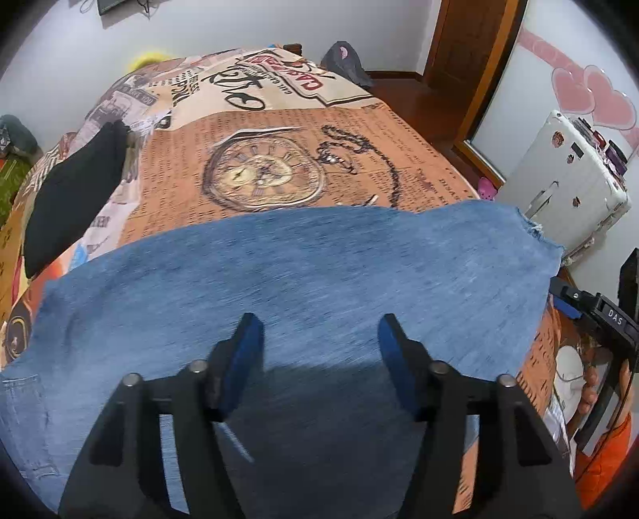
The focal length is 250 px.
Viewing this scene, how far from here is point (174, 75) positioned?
0.413 meters

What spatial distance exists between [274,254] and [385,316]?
0.239 feet

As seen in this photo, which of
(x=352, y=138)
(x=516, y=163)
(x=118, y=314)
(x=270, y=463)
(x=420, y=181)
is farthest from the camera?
(x=516, y=163)

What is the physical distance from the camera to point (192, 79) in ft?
1.332

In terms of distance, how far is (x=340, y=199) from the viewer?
0.765 feet

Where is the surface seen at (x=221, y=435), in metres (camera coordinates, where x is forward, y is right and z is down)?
(0.087, -0.047, 0.084)

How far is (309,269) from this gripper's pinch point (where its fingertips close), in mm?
31

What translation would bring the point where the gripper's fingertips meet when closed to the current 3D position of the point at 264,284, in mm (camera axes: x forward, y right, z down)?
(3, -31, -20)

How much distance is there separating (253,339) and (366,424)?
68 mm

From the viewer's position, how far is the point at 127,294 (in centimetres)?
11.9

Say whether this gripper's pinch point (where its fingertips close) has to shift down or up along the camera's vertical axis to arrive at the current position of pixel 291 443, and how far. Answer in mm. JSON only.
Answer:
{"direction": "down", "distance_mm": 51}

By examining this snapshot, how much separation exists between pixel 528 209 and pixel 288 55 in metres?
0.868

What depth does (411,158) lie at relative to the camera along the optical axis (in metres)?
0.299

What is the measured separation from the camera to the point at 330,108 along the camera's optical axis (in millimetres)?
333

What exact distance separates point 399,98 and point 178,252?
182.3 centimetres

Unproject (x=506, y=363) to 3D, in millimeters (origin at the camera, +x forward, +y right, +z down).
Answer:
(119, 125, 71)

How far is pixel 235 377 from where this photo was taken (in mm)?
76

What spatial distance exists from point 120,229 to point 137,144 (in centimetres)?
22.0

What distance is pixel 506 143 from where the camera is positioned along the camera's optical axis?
841 millimetres

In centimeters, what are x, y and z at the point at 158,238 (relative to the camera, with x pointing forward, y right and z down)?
(13.5, -10.6, -1.3)

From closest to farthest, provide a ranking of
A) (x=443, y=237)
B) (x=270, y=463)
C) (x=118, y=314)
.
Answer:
(x=270, y=463)
(x=118, y=314)
(x=443, y=237)

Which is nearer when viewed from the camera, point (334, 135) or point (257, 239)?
point (257, 239)

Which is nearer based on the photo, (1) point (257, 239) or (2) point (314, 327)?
(2) point (314, 327)

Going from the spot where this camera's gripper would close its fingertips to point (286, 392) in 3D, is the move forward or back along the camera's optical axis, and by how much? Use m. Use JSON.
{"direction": "back", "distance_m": 0.027}

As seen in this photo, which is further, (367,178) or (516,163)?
(516,163)

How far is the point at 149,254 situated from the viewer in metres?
0.130

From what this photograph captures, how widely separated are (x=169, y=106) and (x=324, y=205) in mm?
455
